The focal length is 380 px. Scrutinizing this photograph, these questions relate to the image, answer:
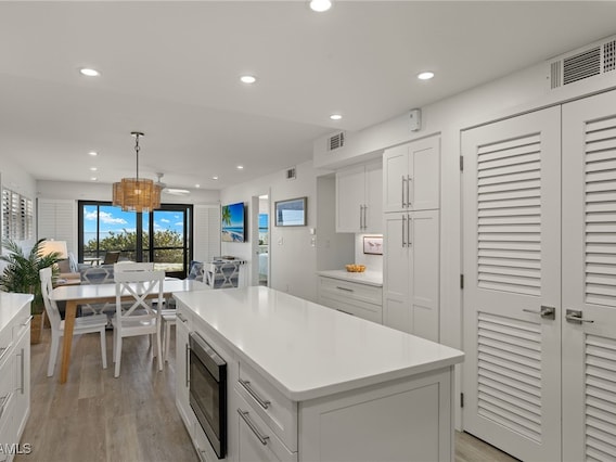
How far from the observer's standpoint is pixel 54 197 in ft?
25.6

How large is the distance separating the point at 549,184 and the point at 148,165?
18.1 feet

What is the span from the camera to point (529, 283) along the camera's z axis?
2279 millimetres

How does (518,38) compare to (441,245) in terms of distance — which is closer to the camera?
(518,38)

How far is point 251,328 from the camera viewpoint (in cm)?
187

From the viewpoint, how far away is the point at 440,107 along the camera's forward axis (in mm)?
2838

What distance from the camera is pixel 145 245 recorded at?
8.82 m

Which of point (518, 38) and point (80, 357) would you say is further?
point (80, 357)

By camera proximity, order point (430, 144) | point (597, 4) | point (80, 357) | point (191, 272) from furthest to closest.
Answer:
point (191, 272) → point (80, 357) → point (430, 144) → point (597, 4)

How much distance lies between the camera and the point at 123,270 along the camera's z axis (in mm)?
4125

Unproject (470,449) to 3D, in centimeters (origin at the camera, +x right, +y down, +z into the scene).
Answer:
(103, 139, 243)

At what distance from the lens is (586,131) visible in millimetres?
2002

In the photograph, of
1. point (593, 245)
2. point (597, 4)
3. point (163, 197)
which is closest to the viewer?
point (597, 4)

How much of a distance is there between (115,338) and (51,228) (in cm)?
530

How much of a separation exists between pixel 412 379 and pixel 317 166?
10.9ft

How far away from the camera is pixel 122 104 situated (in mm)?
3183

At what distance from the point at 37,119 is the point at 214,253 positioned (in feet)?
19.7

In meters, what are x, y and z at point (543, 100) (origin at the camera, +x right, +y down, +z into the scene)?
(1.34, -0.74, 2.18)

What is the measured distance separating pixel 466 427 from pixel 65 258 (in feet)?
21.7

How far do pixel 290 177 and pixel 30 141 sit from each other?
11.1ft

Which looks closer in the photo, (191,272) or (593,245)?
(593,245)

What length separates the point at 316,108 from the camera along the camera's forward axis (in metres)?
3.00

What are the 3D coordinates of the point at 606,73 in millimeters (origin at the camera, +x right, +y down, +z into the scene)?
(1499, -792, 1931)
